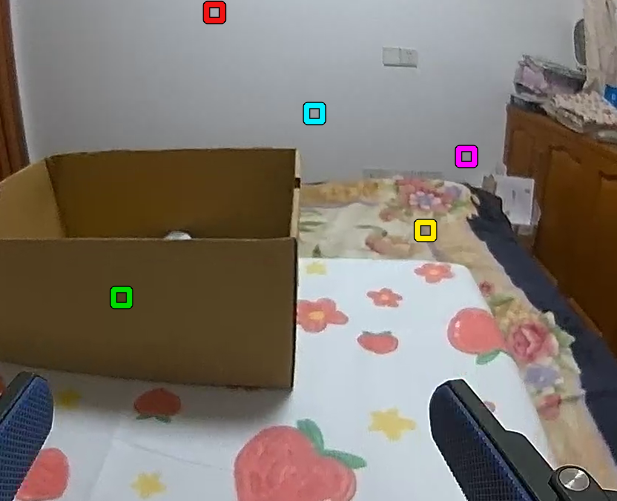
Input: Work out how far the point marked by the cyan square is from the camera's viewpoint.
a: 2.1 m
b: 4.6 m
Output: a
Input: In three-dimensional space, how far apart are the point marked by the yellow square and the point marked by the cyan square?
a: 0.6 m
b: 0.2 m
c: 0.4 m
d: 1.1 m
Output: d
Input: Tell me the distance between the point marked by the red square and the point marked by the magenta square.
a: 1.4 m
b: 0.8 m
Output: a
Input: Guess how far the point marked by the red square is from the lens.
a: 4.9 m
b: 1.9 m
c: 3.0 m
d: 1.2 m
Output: b
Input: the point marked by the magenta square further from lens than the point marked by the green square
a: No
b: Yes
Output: b
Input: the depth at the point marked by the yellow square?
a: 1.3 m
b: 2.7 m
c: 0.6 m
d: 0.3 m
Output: a
